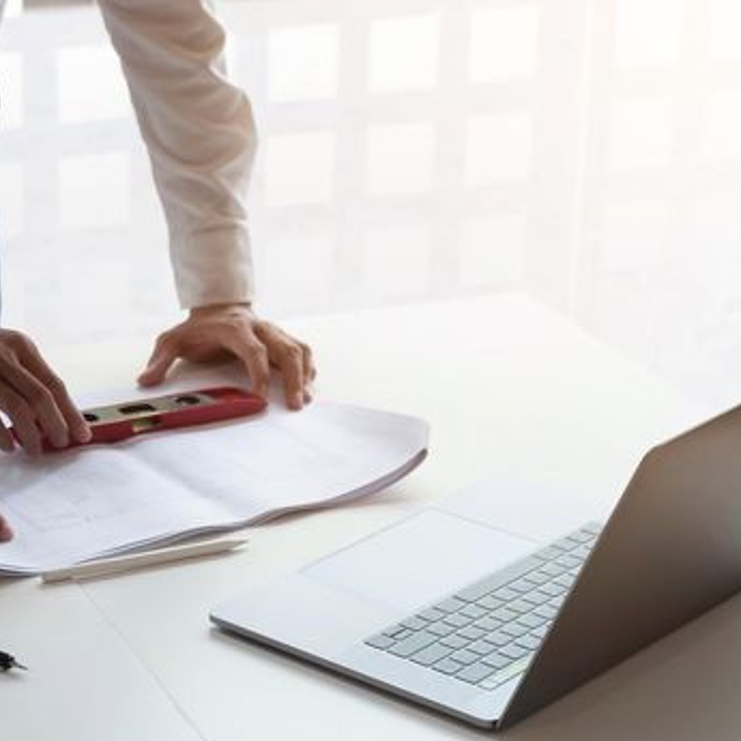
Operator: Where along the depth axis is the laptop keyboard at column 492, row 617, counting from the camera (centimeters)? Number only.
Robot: 212.4
